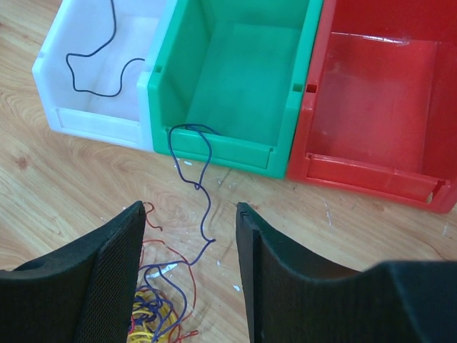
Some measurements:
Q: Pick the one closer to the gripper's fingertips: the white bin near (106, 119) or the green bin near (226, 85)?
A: The white bin.
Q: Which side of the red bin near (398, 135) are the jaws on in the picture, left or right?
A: Left.
